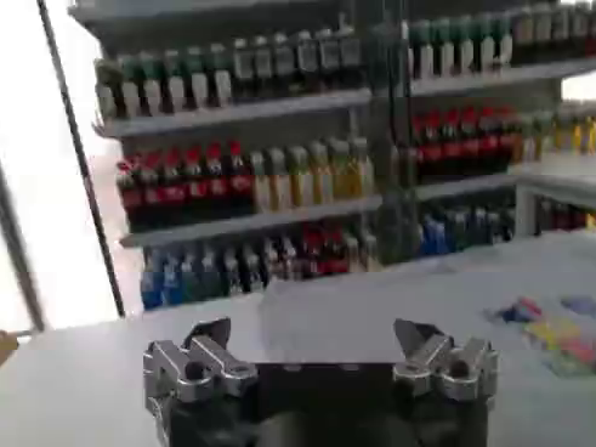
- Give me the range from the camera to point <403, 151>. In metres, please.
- About 1.26 m.
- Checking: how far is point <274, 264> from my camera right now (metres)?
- Maybe 1.40 m.
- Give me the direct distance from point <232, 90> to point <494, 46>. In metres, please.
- About 0.92 m apart.
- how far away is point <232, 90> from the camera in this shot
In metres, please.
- Maybe 1.31 m.
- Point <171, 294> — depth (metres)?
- The depth is 1.36 m.
